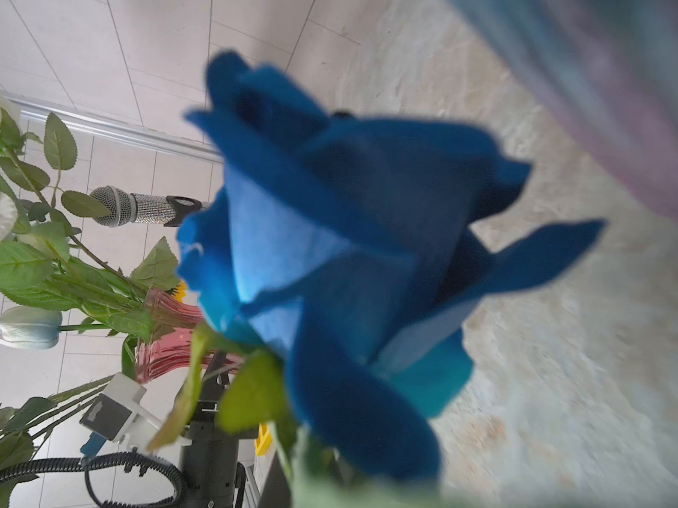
(1) How much distance separates the camera from the spot at pixel (19, 223)?
Solution: 204 mm
(2) Quick one: the spot at pixel (95, 84) nearer the lens than the spot at pixel (491, 489)? Answer yes or no.
Solution: no
(3) Tell me the distance between the camera and the spot at pixel (81, 108).
Solution: 567 mm
(4) Depth of the spot at pixel (104, 353) from the viewer?
Solution: 576 mm
(5) Work out how far the spot at pixel (523, 104) is from the camera's viewpoint.
Solution: 189 mm
